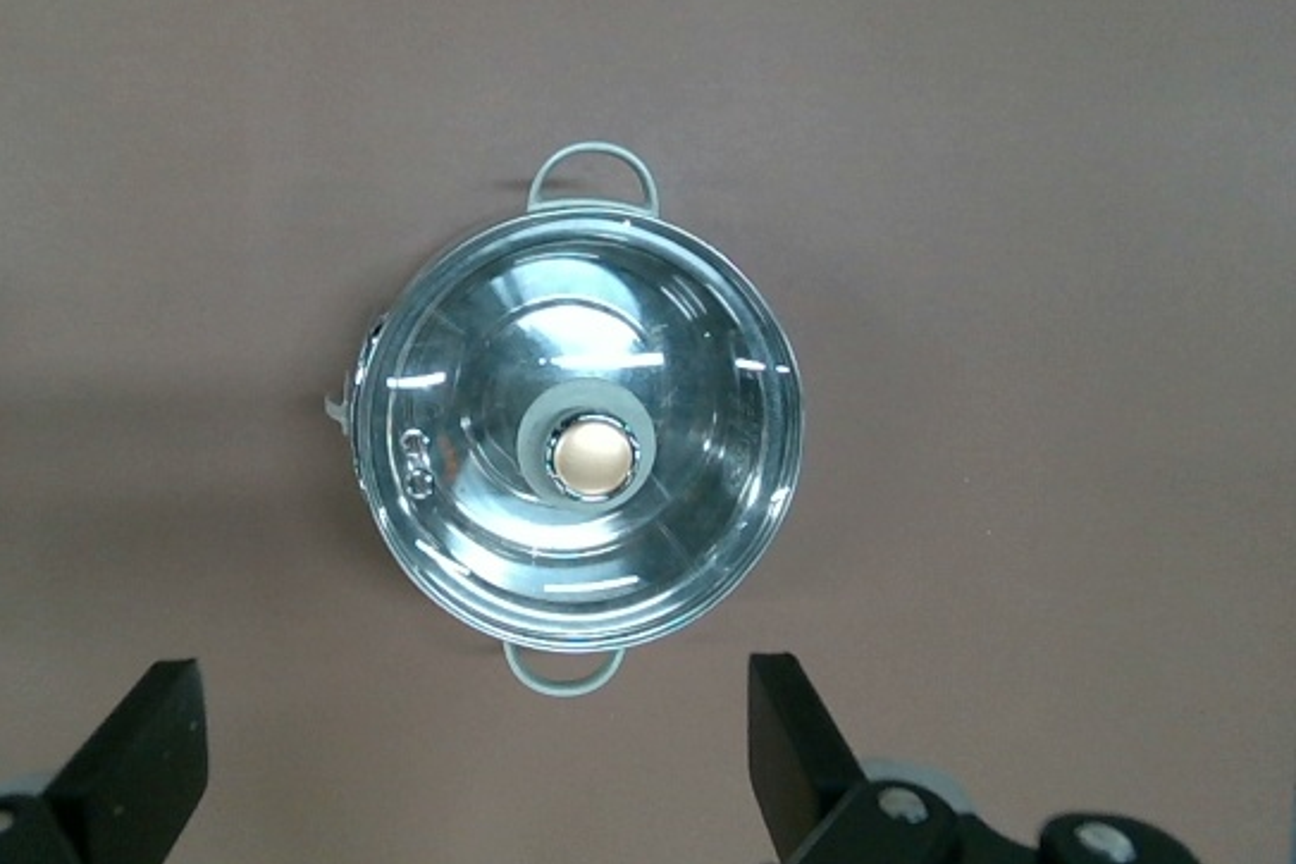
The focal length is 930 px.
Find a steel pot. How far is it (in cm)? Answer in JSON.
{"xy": [571, 404], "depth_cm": 45.9}
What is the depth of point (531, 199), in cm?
58.7
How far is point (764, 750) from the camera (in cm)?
13.9
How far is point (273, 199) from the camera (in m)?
0.60
